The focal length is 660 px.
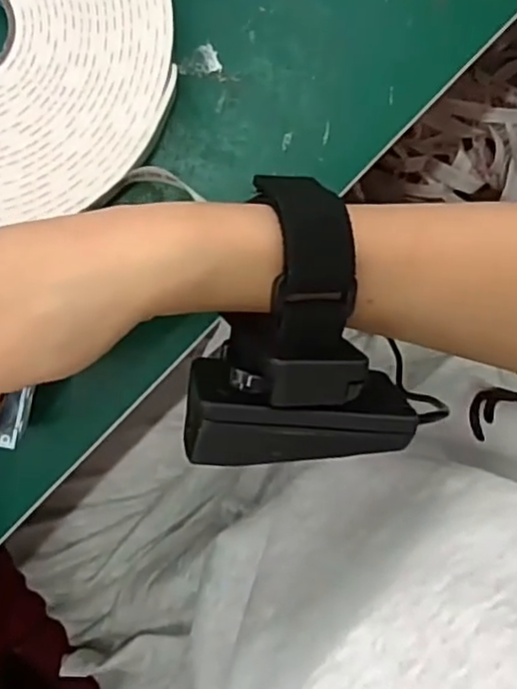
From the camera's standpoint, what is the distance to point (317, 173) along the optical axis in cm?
27.3

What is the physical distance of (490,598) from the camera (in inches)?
7.44

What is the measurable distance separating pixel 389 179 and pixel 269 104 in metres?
0.518

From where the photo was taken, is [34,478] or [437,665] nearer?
[437,665]

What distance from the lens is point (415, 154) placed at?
74.9 centimetres

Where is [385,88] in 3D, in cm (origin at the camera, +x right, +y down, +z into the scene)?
(5.4, -11.0, 27.1)

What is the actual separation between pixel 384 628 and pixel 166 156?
0.187 m

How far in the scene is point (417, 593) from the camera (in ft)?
0.673

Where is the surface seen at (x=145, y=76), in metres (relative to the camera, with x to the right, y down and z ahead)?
(-0.044, -0.105, 0.243)

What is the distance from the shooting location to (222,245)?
0.618ft

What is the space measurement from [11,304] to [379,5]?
0.198 metres

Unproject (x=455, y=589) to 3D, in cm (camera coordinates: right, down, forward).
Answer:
(5.5, 6.7, 19.8)

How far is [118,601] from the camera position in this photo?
0.416m

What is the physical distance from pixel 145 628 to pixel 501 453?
0.243m

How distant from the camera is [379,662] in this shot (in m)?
0.204

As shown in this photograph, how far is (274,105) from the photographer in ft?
0.879

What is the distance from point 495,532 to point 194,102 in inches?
7.59

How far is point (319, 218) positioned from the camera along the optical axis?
0.193 m

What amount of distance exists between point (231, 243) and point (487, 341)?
0.304 feet
